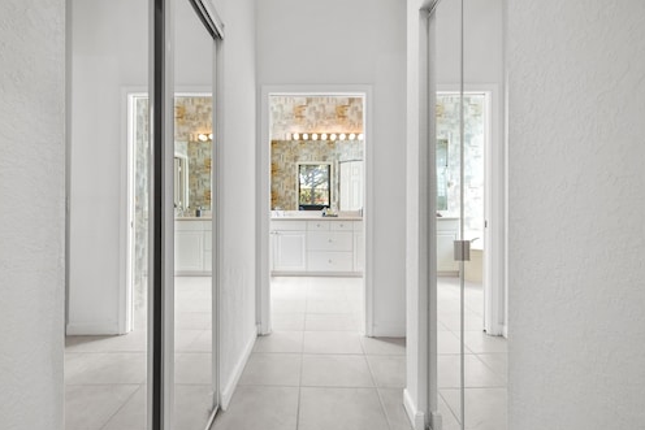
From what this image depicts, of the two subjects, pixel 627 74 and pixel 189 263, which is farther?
pixel 189 263

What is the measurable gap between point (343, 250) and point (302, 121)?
95.9 inches

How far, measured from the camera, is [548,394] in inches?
38.0

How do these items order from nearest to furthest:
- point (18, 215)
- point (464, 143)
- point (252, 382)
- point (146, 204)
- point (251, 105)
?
1. point (18, 215)
2. point (146, 204)
3. point (464, 143)
4. point (252, 382)
5. point (251, 105)

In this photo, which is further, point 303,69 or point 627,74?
point 303,69

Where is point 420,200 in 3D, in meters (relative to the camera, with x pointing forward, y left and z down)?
(2.21, -0.50, -0.08)

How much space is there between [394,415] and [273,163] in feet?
18.2

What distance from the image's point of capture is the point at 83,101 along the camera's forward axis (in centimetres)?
95

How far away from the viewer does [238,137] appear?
283 cm

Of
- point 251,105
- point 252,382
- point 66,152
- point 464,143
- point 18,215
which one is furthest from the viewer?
point 251,105

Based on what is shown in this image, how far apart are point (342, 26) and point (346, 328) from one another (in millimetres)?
2716

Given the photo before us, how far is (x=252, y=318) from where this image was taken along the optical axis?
3.47 metres

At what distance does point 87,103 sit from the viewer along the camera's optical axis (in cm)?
97

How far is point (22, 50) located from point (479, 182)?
4.61 feet

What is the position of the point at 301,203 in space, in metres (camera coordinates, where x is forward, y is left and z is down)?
(7.39, 0.38, -0.21)

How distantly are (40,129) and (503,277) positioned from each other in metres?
1.28

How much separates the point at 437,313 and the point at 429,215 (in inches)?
19.1

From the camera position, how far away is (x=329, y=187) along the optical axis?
24.3 ft

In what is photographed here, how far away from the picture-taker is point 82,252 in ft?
3.23

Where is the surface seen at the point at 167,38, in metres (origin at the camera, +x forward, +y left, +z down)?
(1.57, 0.59, -0.67)

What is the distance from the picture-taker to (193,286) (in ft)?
6.34

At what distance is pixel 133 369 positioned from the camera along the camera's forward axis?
1326 mm

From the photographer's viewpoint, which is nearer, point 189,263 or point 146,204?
point 146,204
